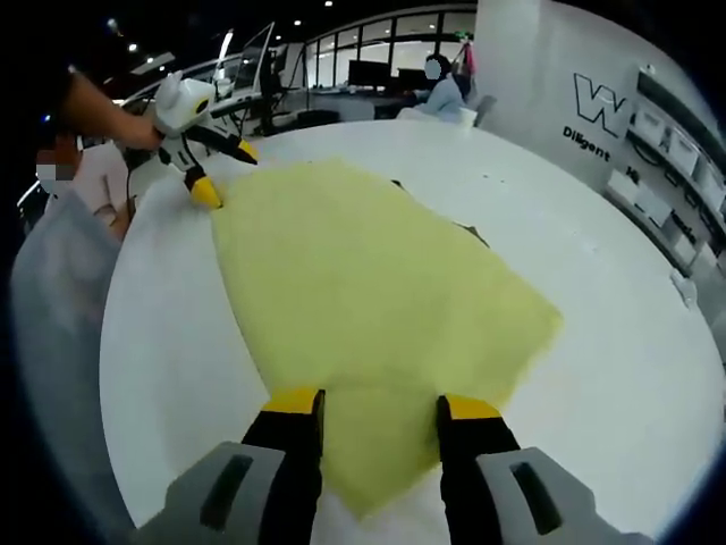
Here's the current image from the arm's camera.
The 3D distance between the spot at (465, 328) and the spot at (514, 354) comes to 1.6 inches.
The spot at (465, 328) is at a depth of 6.0 inches.
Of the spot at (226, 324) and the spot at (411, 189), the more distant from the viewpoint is the spot at (411, 189).
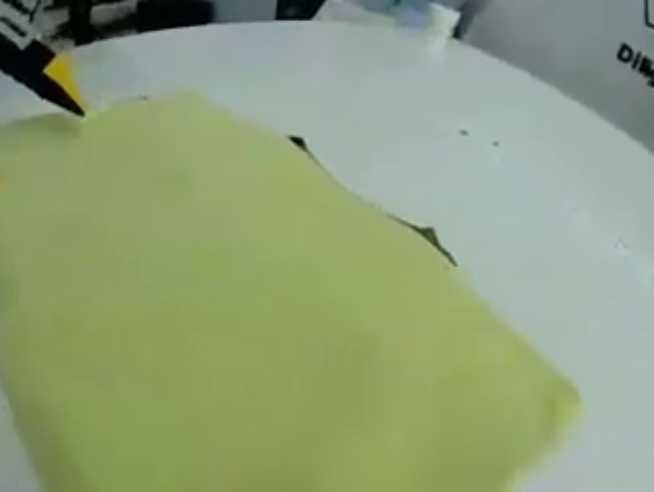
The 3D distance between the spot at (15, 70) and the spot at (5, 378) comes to 8.5 inches.
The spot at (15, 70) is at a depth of 8.8 inches.
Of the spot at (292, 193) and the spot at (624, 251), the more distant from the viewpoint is the spot at (624, 251).
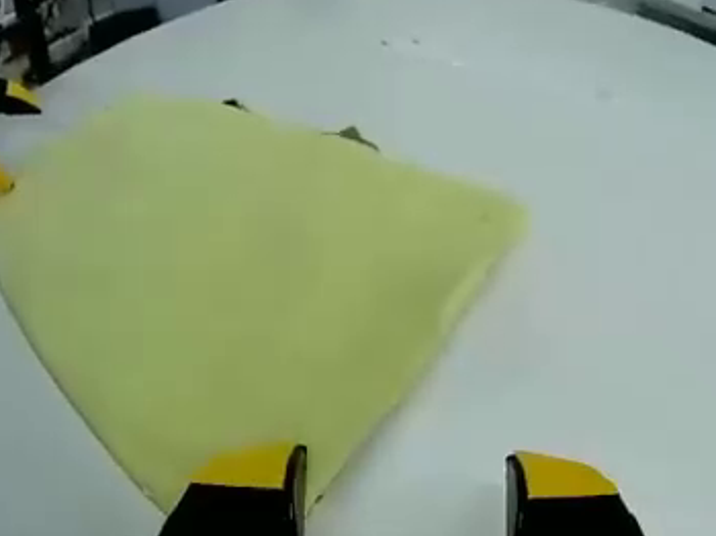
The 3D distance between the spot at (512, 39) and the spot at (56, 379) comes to 20.9 inches.
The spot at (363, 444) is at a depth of 5.6 inches.
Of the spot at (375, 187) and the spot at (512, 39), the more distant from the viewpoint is the spot at (512, 39).
